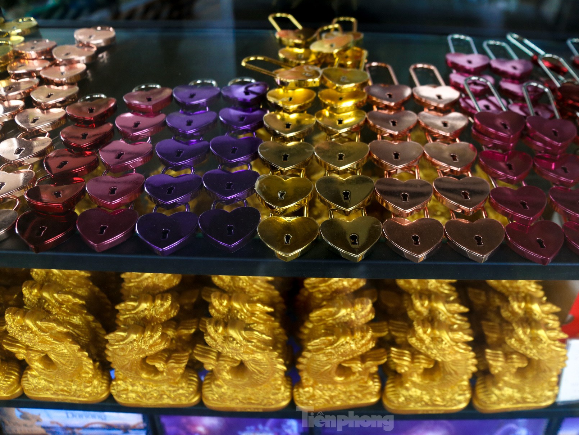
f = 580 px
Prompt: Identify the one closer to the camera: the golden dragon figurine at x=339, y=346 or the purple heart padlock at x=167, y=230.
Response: purple heart padlock

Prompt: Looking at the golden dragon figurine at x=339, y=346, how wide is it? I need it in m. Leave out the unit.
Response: 0.063

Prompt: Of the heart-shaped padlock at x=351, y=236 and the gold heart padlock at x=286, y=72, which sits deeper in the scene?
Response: gold heart padlock

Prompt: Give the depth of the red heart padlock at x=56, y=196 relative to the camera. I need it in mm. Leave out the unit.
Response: 374

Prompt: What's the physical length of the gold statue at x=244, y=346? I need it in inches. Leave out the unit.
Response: 4.0

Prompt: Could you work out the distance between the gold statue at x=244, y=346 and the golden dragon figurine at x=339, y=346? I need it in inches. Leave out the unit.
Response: 2.7

